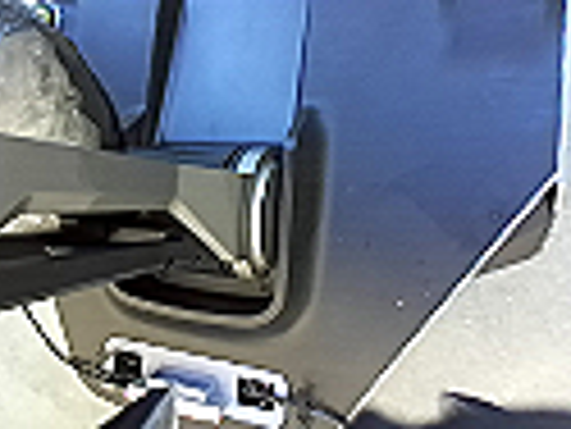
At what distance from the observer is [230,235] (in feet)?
1.045

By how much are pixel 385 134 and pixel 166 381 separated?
352mm

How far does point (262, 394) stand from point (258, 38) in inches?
15.19

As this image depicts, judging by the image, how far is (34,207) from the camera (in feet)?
0.533

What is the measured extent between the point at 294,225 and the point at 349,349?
0.401ft

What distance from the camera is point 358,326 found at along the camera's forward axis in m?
0.373

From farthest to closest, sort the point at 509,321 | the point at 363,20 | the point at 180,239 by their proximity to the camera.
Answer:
1. the point at 509,321
2. the point at 363,20
3. the point at 180,239

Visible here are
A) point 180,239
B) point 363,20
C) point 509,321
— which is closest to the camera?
point 180,239

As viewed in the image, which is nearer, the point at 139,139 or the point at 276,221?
the point at 276,221

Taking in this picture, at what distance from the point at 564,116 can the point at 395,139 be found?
0.414ft

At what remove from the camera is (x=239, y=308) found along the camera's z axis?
15.46 inches

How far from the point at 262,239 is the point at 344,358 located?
0.137m

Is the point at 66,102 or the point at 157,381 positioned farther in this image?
the point at 157,381

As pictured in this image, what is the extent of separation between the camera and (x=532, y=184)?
13.43 inches

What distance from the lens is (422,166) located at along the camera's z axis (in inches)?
14.28

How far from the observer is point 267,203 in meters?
0.349

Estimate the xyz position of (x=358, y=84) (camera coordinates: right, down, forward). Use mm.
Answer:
(66, -119, 383)

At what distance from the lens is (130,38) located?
49.2 cm

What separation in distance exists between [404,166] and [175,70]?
0.303m

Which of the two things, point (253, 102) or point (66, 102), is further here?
point (253, 102)

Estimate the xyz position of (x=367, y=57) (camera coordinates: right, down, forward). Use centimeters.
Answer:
(7.4, -14.4, 38.4)

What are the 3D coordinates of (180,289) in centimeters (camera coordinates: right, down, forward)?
(-11.4, 8.2, 43.8)

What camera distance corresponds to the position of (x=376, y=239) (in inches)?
14.45
